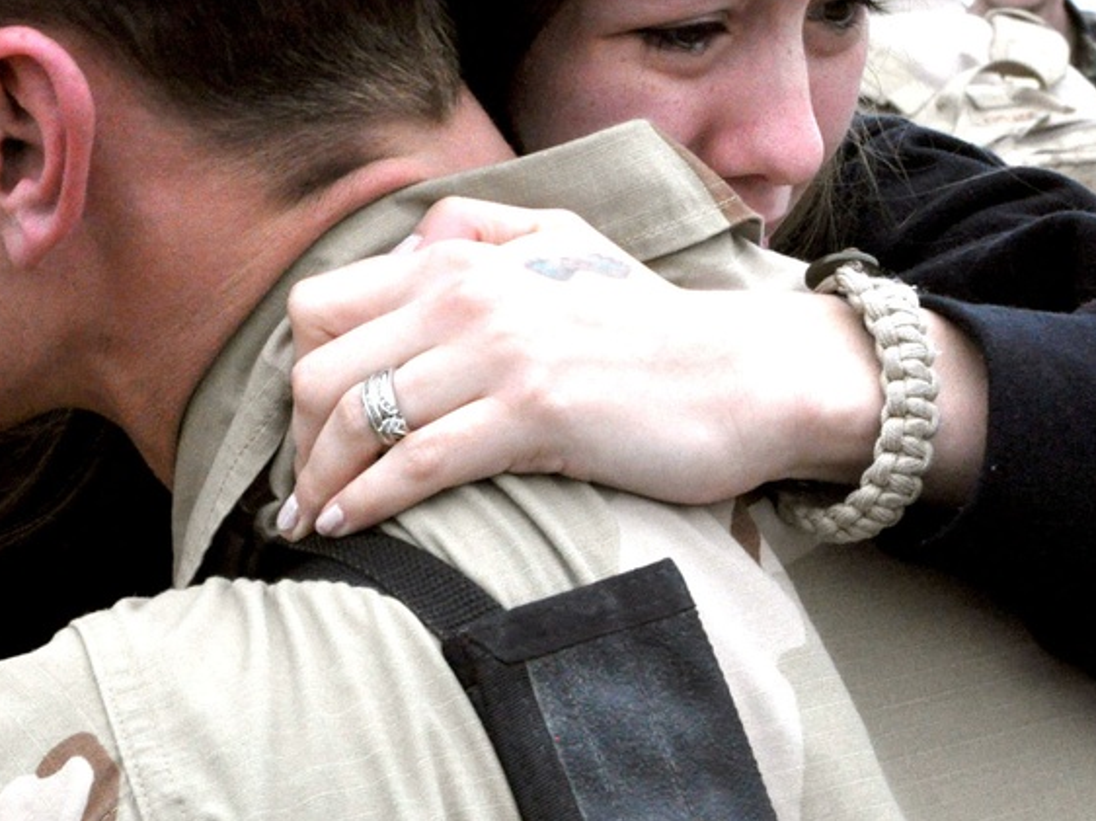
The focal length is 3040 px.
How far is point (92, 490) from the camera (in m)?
1.127
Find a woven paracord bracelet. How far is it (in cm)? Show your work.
Location: (896, 416)
Edge pixels: (864, 537), (892, 279)
Span in pixels = √((892 − 864)² + (537 − 279)²) = 260 px
Actual span ≈ 7.9 cm
Distance from the camera = focal length × actual span / span in pixels = 3040 × 7.9 / 260 = 92.4 cm
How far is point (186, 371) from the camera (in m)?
0.986
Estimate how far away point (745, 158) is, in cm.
108.2
